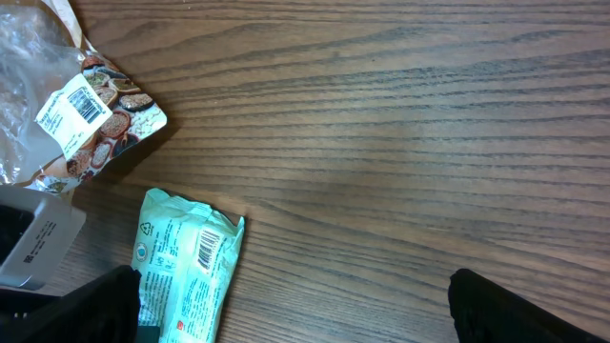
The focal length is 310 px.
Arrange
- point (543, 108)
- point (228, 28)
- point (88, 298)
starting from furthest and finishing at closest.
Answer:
point (228, 28) > point (543, 108) > point (88, 298)

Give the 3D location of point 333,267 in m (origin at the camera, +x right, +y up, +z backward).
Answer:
(0.020, -0.064, -0.204)

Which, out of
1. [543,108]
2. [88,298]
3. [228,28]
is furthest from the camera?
[228,28]

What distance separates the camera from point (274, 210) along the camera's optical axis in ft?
0.70

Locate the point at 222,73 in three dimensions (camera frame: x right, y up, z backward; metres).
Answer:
(-0.056, 0.067, -0.216)

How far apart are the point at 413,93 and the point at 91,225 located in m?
0.27

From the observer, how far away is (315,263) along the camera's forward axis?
207 mm

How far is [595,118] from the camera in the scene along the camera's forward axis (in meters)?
0.16

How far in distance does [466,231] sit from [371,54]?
12.0cm

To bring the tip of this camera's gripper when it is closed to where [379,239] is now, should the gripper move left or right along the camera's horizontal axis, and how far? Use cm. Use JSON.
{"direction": "right", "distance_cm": 4.9}

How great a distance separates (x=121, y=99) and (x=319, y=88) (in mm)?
131

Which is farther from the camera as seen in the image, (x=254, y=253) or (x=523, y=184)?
(x=254, y=253)

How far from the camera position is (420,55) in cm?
18.2

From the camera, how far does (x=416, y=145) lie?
18.6 cm

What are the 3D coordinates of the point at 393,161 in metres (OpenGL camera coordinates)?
(0.056, 0.005, -0.190)

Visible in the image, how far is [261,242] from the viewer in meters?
0.22

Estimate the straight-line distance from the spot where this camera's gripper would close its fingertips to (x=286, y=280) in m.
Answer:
0.13

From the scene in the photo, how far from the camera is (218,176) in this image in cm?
22.1

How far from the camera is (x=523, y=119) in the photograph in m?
0.17

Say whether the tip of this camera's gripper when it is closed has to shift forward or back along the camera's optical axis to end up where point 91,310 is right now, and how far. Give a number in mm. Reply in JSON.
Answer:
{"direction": "back", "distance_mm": 22}

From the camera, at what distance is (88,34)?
24.4 cm

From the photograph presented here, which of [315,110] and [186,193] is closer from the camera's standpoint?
[315,110]

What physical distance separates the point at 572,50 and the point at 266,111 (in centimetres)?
17.6

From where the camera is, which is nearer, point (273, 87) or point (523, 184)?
point (523, 184)

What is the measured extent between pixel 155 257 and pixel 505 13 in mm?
264

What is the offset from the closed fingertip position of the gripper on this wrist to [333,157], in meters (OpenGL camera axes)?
(0.020, 0.043, -0.105)

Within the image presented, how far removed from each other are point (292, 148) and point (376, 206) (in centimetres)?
6.6
